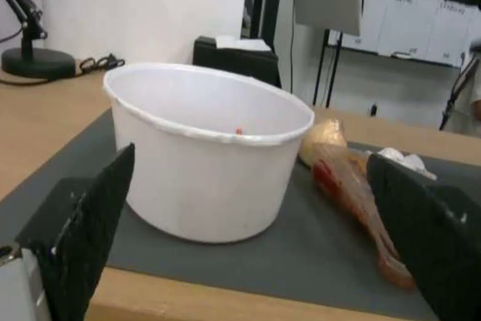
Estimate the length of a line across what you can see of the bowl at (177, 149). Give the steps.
True size ≈ 16.9 cm
Edge pixels: (115, 136), (290, 173)
Apparent size = √((290 − 115)² + (173 − 136)²) = 179 px
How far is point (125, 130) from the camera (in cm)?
26.2
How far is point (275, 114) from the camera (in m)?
0.386
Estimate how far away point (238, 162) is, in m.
0.246
